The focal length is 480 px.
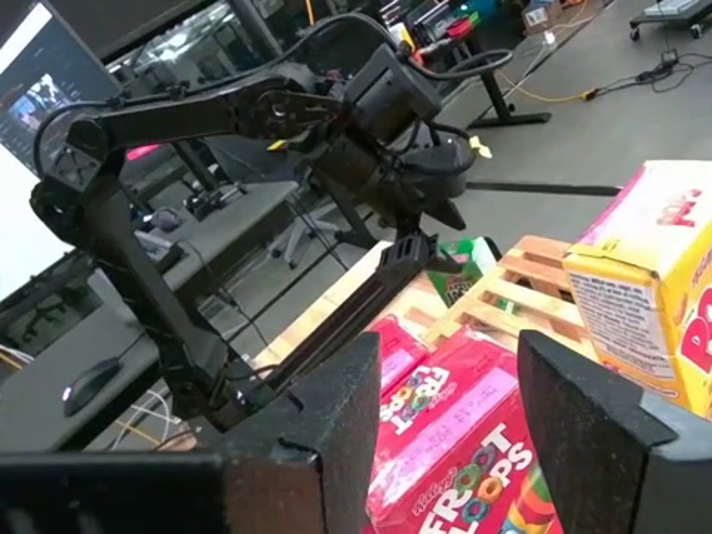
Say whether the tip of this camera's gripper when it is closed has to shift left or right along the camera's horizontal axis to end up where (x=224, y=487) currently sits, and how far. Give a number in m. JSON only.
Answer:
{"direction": "left", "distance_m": 0.032}

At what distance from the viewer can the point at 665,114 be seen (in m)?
2.349

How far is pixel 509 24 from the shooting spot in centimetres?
450.0

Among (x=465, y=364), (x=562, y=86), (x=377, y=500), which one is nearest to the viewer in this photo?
(x=377, y=500)

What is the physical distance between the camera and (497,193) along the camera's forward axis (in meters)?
2.654

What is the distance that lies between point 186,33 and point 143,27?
0.286 meters

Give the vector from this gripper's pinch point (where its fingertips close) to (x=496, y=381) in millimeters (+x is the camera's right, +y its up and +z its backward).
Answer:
(24, -20, -50)

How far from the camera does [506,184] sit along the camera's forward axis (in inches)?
106.16

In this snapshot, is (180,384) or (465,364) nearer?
(465,364)

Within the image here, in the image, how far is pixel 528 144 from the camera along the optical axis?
2.919 m

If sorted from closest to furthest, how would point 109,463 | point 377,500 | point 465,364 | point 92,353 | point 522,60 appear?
point 109,463
point 377,500
point 465,364
point 92,353
point 522,60

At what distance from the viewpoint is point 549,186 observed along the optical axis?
2423 millimetres

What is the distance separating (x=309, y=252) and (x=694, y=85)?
2.531 m

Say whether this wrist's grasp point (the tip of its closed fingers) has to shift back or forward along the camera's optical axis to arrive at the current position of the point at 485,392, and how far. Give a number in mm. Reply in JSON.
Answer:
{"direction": "forward", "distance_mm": 49}

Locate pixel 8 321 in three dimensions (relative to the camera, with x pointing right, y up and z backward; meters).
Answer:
(-2.262, -0.355, -3.388)

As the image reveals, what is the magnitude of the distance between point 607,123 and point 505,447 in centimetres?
296.4

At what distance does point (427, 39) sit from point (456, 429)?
3.007 m

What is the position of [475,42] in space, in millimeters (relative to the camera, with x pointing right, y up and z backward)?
(816, 1530, -3177)

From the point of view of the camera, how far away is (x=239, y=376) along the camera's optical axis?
758mm

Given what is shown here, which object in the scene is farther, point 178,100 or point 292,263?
point 292,263

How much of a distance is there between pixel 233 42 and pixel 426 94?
3.602 m

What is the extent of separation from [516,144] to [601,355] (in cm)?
306.6

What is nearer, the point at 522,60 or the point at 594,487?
the point at 594,487

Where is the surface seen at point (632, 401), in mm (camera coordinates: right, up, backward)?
(41, -20, -66)

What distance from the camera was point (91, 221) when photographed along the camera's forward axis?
0.516 metres

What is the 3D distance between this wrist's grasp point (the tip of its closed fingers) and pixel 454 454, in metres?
0.059

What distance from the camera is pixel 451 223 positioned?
0.579 meters
